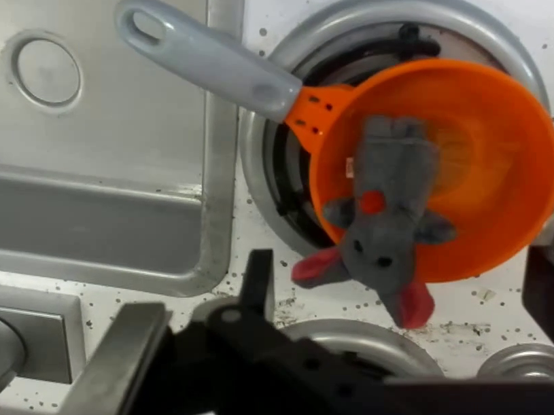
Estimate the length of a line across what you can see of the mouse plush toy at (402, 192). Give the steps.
Real size ≈ 5.8 cm
Edge pixels: (365, 284), (425, 137)
Size in the image = sqrt((425 - 365)^2 + (284 - 137)^2) = 159 px
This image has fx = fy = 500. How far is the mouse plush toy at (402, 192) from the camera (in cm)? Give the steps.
Distance = focal length * real size / size in the image = 500 * 5.8 / 159 = 18.2 cm
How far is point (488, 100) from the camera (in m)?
0.175
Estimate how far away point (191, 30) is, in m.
0.160
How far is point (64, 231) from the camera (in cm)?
27.7
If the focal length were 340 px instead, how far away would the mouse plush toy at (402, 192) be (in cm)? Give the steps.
Distance = focal length * real size / size in the image = 340 * 5.8 / 159 = 12.4 cm
